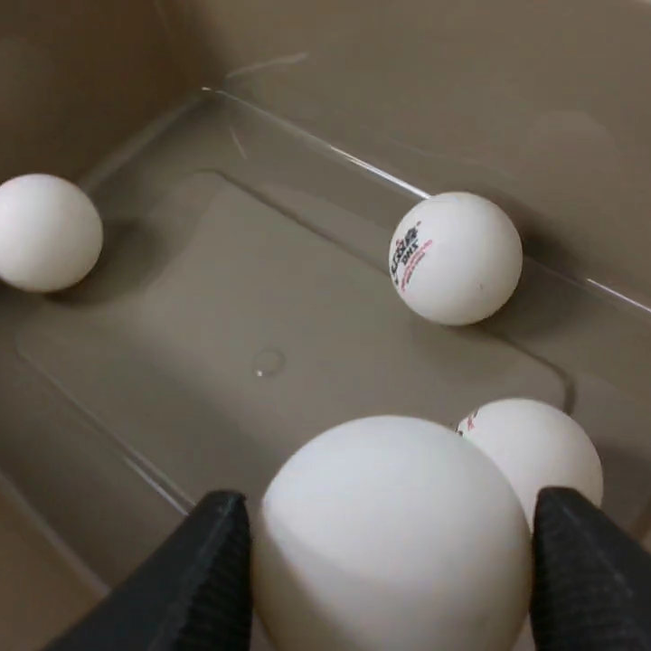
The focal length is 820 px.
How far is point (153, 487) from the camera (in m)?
0.247
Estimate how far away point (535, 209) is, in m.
0.266
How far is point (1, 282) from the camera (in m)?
0.311
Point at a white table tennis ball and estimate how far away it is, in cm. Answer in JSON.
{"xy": [391, 536], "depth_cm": 10.0}
